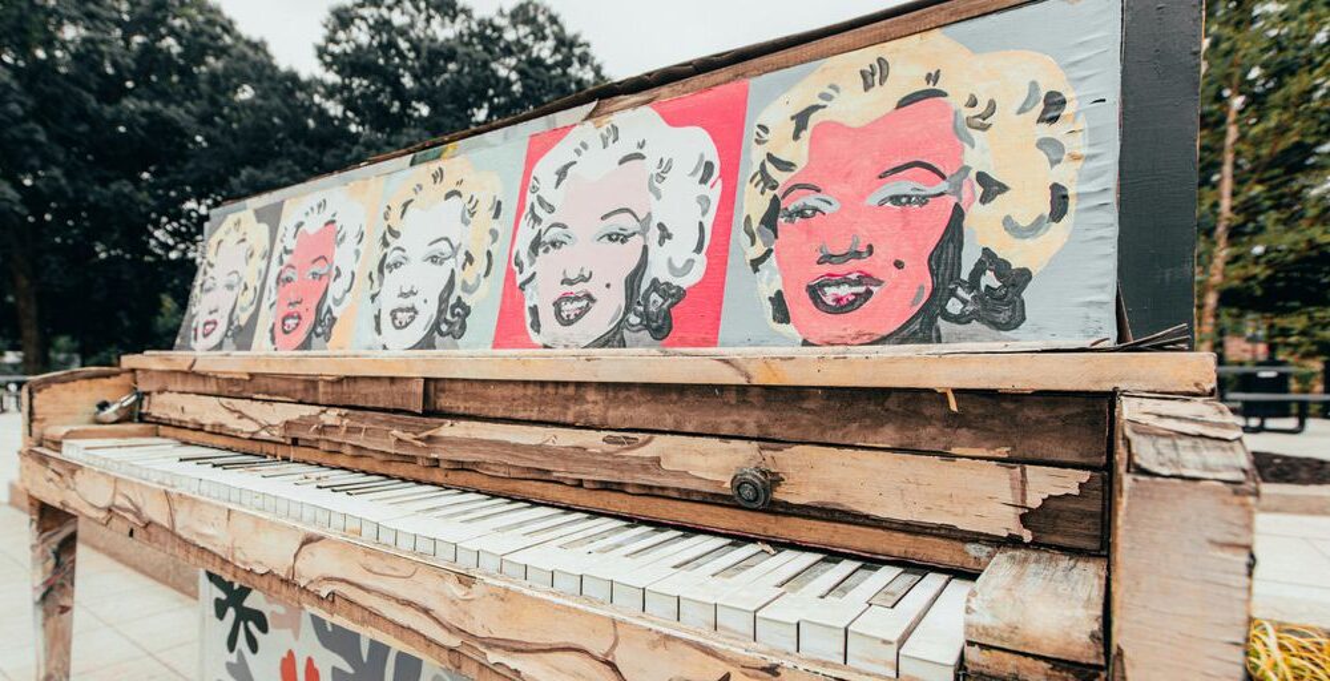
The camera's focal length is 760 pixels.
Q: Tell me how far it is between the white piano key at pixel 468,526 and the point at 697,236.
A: 35.2 cm
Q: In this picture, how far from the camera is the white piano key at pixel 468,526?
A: 64.1 cm
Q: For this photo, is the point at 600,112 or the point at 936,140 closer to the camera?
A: the point at 936,140
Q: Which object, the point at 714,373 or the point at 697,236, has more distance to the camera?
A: the point at 697,236
